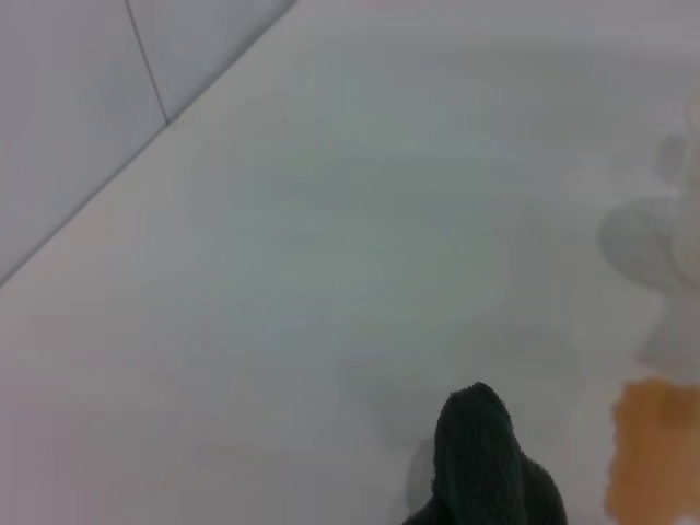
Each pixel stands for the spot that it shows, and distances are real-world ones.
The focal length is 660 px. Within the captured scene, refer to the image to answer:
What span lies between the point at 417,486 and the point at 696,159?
0.573ft

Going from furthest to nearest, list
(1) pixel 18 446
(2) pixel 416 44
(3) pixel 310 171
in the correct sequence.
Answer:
(2) pixel 416 44 > (3) pixel 310 171 > (1) pixel 18 446

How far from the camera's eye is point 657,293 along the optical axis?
0.313 metres

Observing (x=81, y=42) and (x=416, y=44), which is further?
(x=416, y=44)

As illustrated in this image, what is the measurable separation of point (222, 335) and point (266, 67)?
27.0cm

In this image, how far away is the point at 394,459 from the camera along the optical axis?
0.264 metres

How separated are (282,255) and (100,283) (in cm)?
9.8

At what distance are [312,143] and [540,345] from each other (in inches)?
8.20

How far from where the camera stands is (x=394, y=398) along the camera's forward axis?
285 mm

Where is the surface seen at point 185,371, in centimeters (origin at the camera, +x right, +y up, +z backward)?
(-7.2, -4.9, -30.7)

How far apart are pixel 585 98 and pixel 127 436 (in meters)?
0.345

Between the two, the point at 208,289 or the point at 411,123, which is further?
the point at 411,123

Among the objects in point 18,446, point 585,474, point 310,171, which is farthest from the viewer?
point 310,171

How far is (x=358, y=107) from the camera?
1.510ft

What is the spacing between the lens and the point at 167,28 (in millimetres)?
449

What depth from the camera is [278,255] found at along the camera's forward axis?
0.359 meters

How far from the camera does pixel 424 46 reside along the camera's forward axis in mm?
515

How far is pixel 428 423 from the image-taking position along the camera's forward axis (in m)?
0.275

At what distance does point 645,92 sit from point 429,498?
31.8 centimetres

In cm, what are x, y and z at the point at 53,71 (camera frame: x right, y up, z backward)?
(-15.8, 10.6, -36.7)

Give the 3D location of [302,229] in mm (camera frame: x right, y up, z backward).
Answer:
(-23, 20, -373)

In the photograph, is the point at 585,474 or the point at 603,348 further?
the point at 603,348

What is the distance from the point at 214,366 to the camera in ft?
1.010
